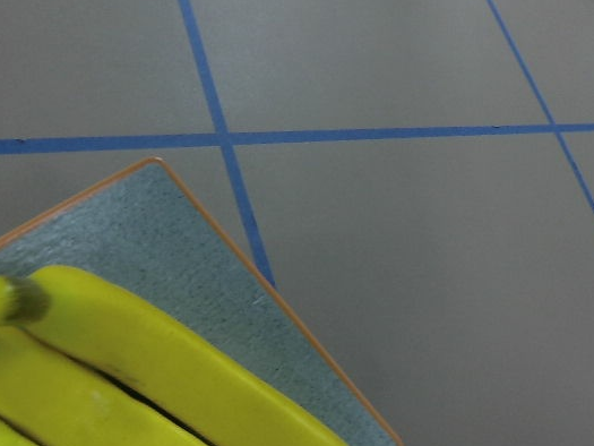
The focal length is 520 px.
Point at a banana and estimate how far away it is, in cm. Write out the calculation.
Location: (80, 314)
Opposite edges: (173, 414), (213, 347)
Size in the image = √((213 - 173)² + (414 - 347)²) = 78 px
True size ≈ 3.2 cm
Distance from the camera = focal length · true size / size in the image = 520 · 3.2 / 78 = 21.3 cm
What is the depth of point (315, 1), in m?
0.485
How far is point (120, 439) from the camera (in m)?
0.211
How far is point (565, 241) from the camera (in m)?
0.512
